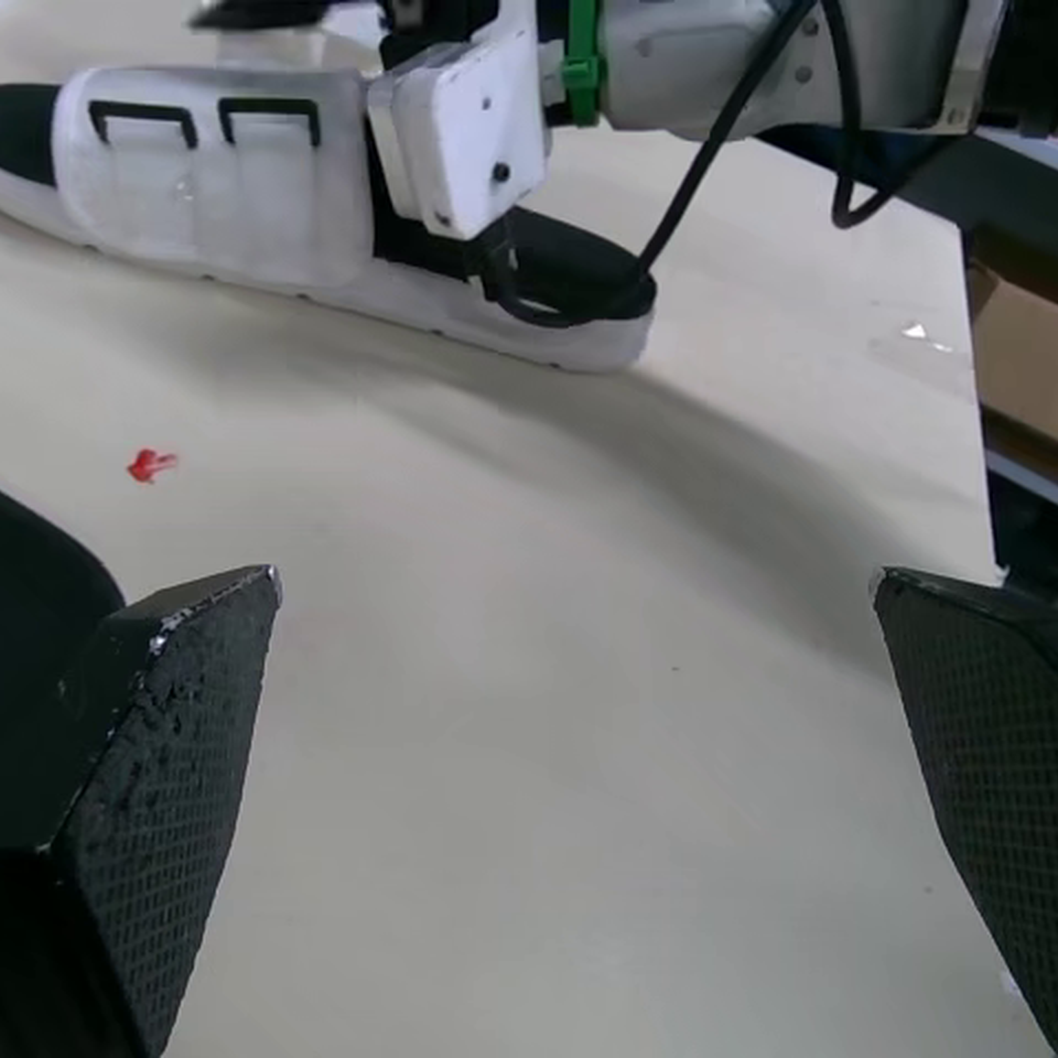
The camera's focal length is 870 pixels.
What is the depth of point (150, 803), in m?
0.066
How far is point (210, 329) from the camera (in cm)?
28.9
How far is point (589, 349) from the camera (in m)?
0.331
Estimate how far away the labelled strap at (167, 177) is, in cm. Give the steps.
Actual span ≈ 9.8 cm
Edges: (58, 177), (366, 177)
Span in the image = 366 - 58 = 308 px
Depth = focal length × actual span / span in the image = 870 × 9.8 / 308 = 27.7 cm
